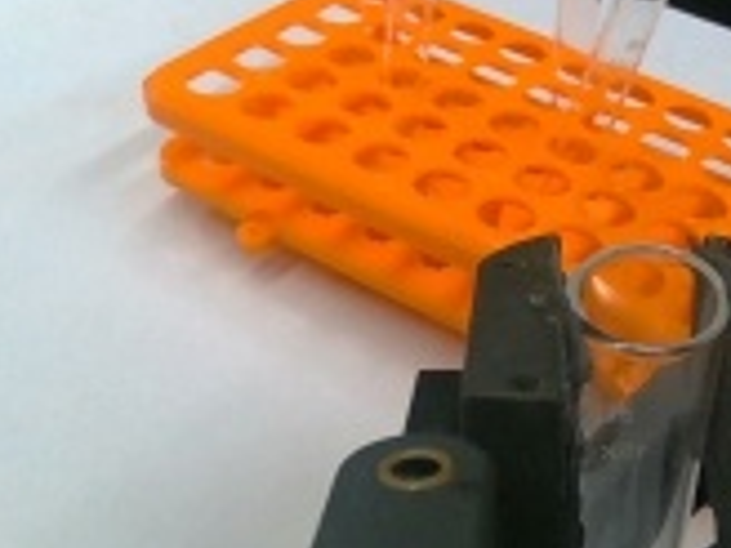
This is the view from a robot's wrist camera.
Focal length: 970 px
How far away from the viewer does the point at x=461, y=247 sit in mm? Number only.
280

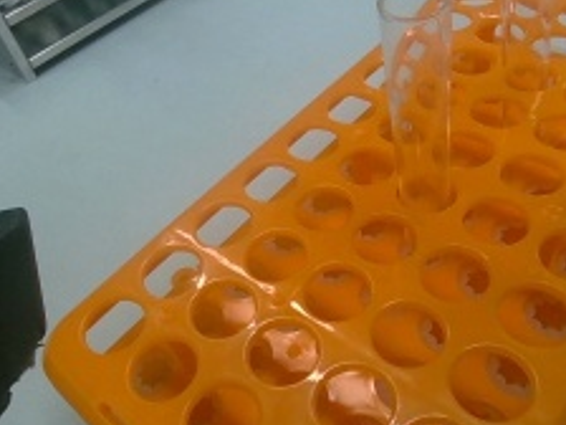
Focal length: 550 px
How far away from the viewer does the orange rack located at x=395, y=345 sit in mm? Number only.
141

